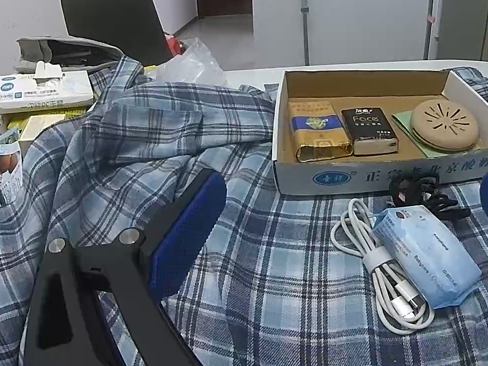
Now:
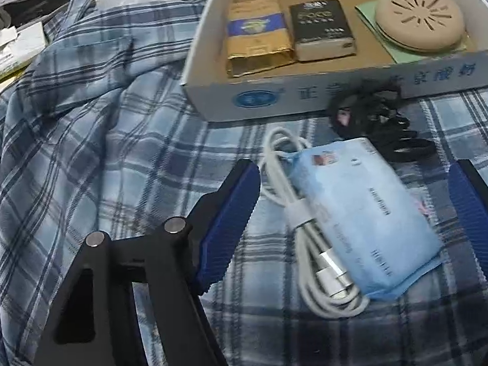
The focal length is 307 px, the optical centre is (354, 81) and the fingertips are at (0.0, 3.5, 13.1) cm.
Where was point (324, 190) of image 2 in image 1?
[406, 234]
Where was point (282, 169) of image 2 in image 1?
[362, 228]
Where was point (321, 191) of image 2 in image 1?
[404, 235]
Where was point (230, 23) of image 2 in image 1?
[293, 118]
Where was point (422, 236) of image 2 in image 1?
[470, 266]
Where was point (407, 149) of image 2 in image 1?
[448, 216]
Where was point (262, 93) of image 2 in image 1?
[338, 174]
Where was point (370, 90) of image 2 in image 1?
[418, 175]
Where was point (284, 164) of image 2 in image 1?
[363, 224]
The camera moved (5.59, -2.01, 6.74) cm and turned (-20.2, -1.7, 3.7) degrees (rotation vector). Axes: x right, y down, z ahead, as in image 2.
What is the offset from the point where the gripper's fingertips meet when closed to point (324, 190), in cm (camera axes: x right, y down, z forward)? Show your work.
In image 1: (406, 234)
Lens distortion: too large to triangulate
Depth by eye ≈ 12.9 cm
Right of the camera ≈ -1.3 cm
Down from the camera ≈ 4.8 cm
From the fingertips = (right, down, depth) - fingertips = (-1.3, 4.8, 12.9) - (0.0, 3.5, 13.1) = (-1.3, 1.3, -0.2) cm
If I closed now, would that point be between the fingertips? maybe
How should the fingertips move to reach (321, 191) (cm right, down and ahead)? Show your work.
In image 1: (404, 235)
Lens distortion: too large to triangulate
Depth by eye ≈ 12.9 cm
Right of the camera ≈ -1.4 cm
Down from the camera ≈ 4.9 cm
From the fingertips = (right, down, depth) - fingertips = (-1.4, 4.9, 12.9) - (0.0, 3.5, 13.1) = (-1.4, 1.4, -0.2) cm
If I closed now, would that point be between the fingertips? maybe
